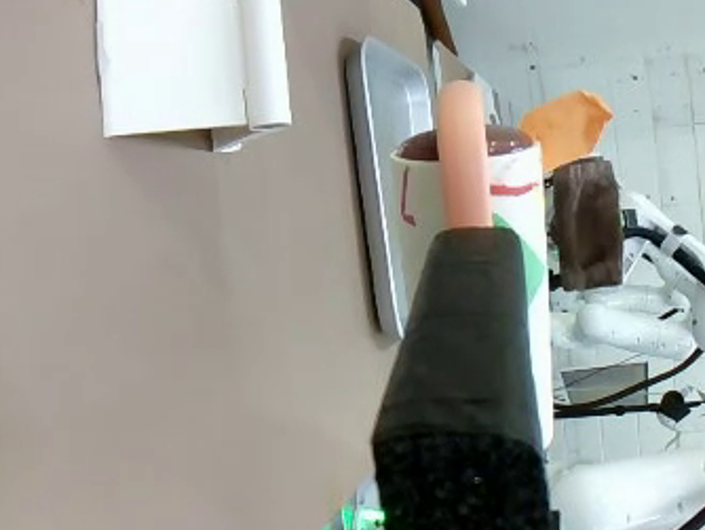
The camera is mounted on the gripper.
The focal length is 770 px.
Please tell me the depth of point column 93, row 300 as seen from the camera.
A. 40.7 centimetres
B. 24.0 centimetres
A
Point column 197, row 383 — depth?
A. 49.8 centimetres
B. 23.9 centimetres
A
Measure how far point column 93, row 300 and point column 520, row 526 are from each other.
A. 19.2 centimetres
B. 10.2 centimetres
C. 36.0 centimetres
C
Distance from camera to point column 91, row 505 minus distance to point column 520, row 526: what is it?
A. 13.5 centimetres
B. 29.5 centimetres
B
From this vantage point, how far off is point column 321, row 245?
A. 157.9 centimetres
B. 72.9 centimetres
B
